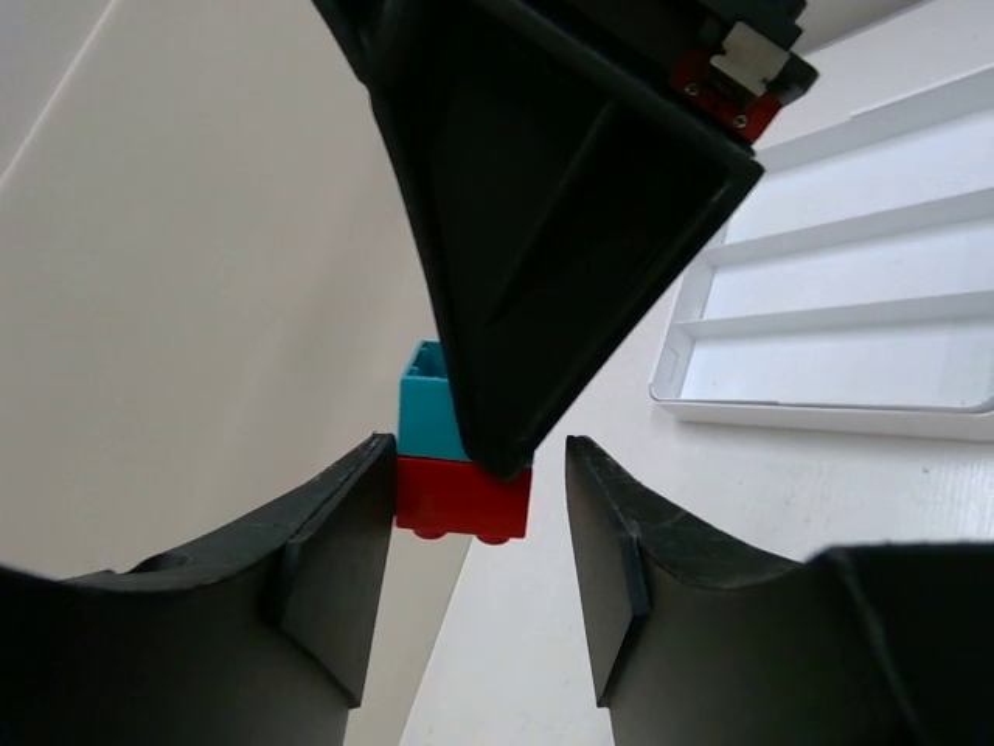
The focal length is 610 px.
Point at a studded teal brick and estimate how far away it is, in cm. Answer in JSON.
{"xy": [426, 428], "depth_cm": 13.6}
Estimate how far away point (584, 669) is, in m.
0.53
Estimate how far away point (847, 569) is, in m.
0.03
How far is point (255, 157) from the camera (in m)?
0.56
